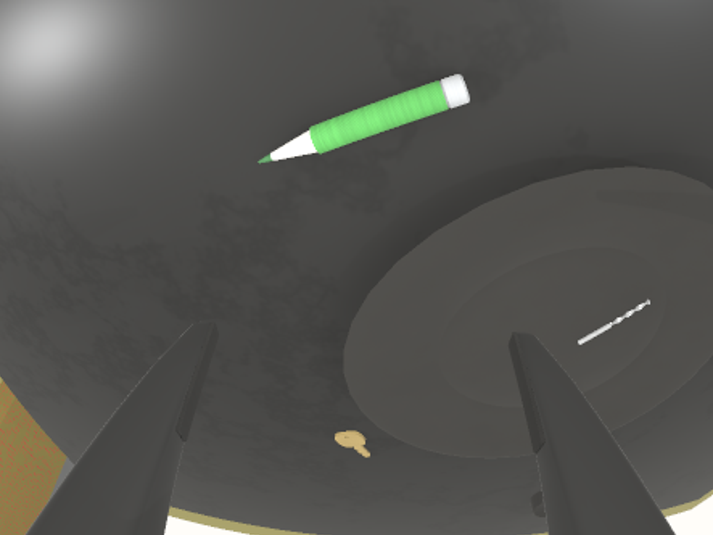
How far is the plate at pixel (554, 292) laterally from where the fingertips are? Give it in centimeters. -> 10.4 centimetres right
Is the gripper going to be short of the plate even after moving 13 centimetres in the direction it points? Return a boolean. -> false
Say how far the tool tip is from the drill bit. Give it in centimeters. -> approximately 20.6 centimetres
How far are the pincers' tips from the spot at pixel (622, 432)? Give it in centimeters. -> approximately 38.6 centimetres
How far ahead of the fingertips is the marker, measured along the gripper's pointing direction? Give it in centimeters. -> approximately 8.8 centimetres
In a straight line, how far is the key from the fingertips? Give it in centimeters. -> approximately 27.4 centimetres
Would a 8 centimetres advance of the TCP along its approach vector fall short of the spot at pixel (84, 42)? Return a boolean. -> true
